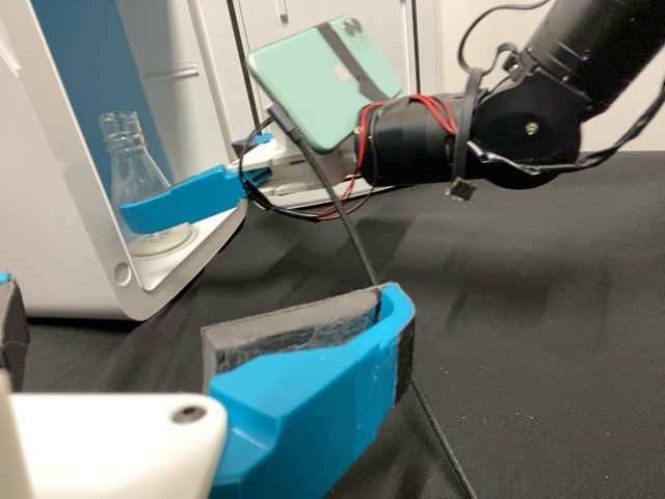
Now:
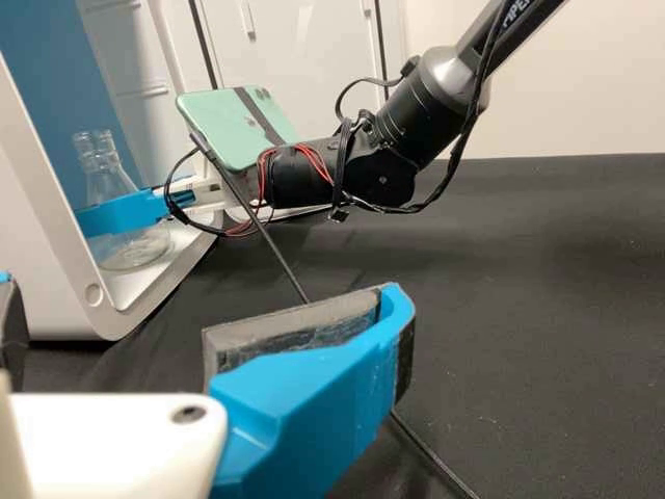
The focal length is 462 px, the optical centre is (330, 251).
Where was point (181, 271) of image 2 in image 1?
[206, 256]
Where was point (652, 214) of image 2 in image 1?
out of view
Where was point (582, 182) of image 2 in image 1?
[619, 177]
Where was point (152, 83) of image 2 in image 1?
[182, 64]
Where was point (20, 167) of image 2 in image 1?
[55, 142]
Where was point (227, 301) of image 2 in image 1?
[252, 287]
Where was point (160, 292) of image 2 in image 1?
[186, 275]
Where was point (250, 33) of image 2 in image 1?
[283, 16]
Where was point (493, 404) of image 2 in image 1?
[528, 400]
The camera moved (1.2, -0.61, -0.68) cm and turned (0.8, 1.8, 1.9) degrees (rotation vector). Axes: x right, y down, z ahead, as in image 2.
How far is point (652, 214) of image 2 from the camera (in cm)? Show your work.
In image 1: out of view, so can't triangulate
Estimated depth: about 47.2 cm
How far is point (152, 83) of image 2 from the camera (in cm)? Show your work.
In image 1: (182, 64)
Lens distortion: small
Corrected for the turn = (182, 64) rotated by (-0.8, -1.8, -1.9) degrees = (161, 75)
Parallax in x = 161 - 152 = 9 px, too small to triangulate
Estimated depth: about 51.7 cm
